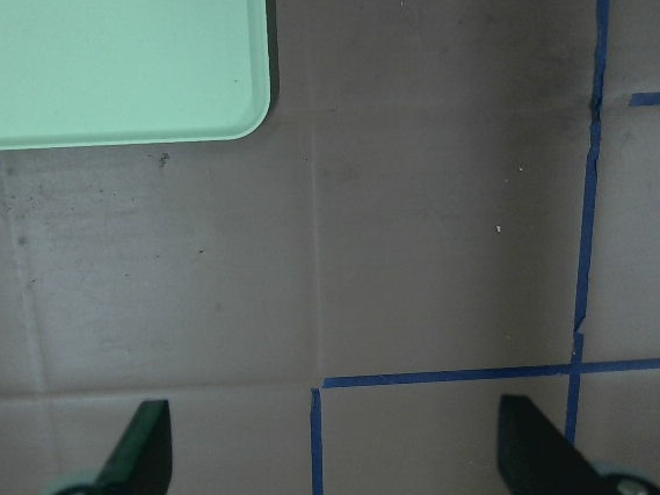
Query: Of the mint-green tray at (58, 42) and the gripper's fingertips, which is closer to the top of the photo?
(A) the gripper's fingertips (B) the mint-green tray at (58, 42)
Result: B
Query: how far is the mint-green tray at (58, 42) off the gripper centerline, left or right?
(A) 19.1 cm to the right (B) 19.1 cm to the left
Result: B
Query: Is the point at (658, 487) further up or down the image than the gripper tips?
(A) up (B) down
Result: B
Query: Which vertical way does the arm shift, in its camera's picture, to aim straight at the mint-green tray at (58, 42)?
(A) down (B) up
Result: B
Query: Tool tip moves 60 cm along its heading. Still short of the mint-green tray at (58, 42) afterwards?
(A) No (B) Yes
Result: A
